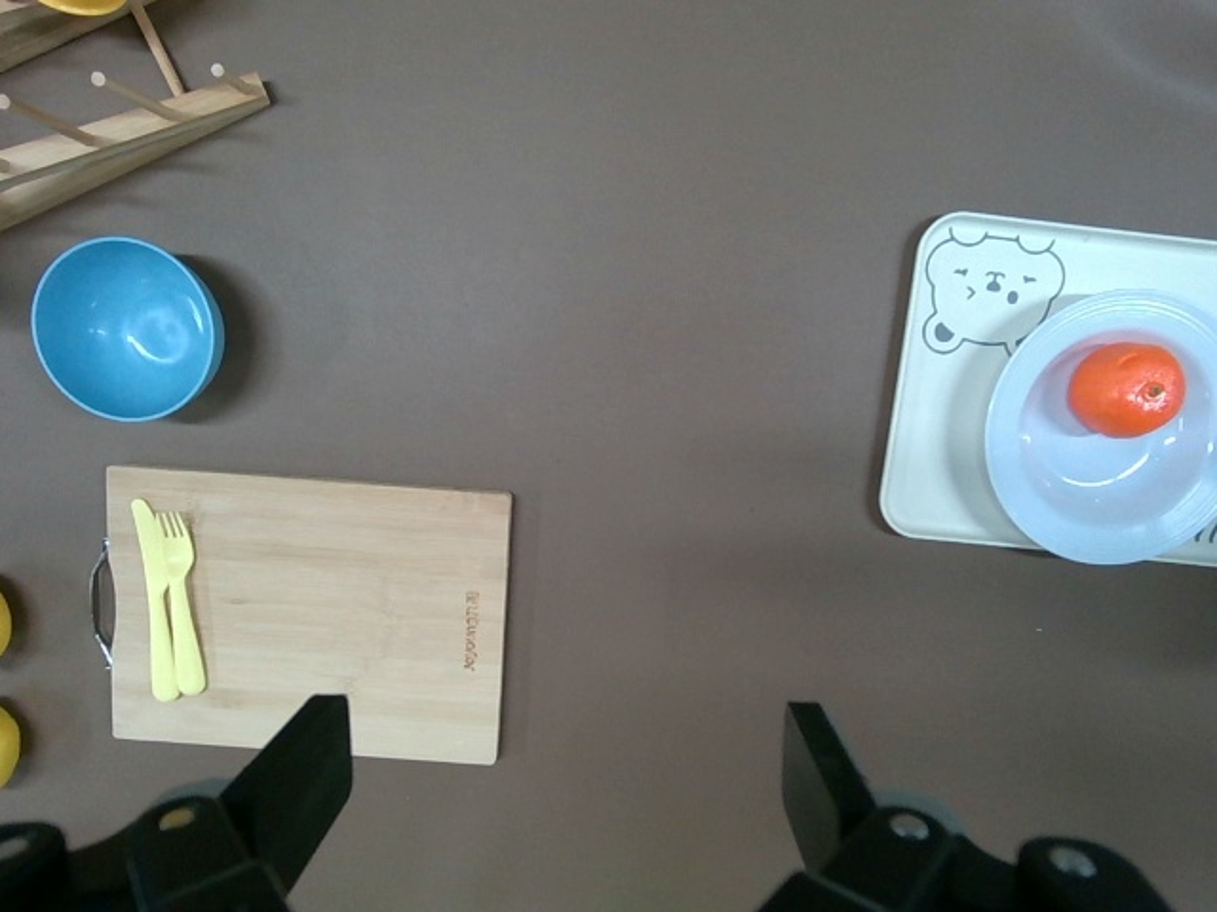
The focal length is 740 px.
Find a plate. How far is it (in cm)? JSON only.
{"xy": [1096, 498], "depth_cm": 61.6}
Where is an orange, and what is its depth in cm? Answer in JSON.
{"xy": [1130, 384], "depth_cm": 54.4}
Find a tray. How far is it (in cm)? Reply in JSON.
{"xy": [991, 274], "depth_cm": 59.3}
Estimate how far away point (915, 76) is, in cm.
57.2
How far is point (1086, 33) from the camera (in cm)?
56.9
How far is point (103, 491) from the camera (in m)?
0.607
